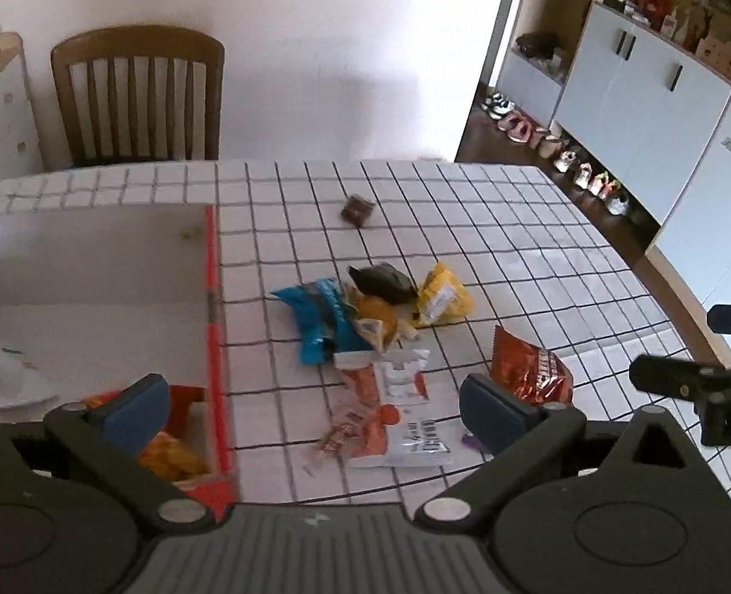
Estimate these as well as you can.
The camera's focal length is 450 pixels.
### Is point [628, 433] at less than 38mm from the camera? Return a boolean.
false

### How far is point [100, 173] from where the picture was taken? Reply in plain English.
Somewhere near 459mm.

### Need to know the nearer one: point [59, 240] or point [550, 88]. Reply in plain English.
Point [59, 240].

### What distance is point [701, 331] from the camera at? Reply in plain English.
Looks like 1608mm.

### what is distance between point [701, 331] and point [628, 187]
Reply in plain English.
roughly 795mm

